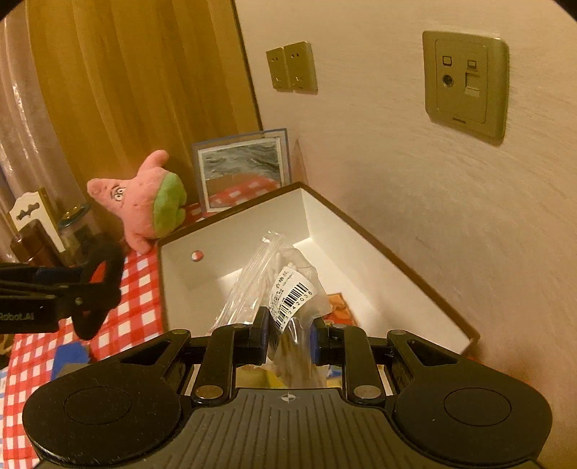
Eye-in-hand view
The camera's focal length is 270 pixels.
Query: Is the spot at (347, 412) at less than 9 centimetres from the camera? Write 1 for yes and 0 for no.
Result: 1
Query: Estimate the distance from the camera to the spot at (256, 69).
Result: 52.2 centimetres
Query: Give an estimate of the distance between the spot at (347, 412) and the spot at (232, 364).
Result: 3.4 centimetres
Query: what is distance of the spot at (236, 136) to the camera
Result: 50.8 centimetres
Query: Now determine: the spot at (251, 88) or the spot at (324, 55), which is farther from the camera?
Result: the spot at (251, 88)
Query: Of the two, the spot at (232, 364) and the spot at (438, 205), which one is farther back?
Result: the spot at (438, 205)
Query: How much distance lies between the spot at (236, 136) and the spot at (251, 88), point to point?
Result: 19.5 centimetres
